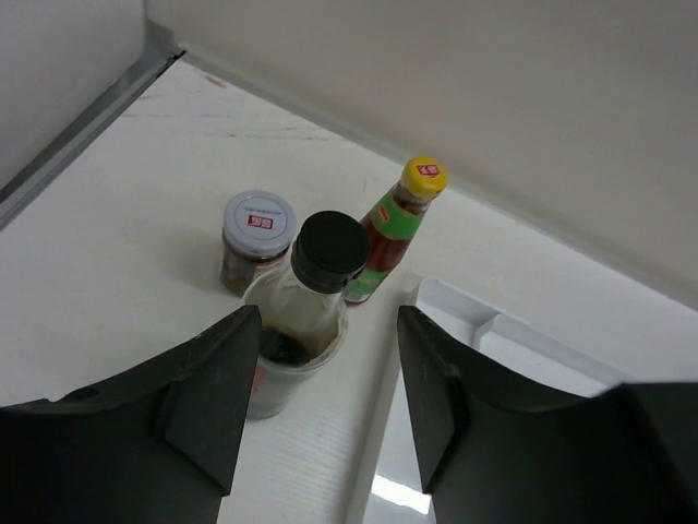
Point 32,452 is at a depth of 1.9 inches.
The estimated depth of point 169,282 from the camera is 16.0 inches.
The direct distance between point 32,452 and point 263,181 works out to 18.6 inches.
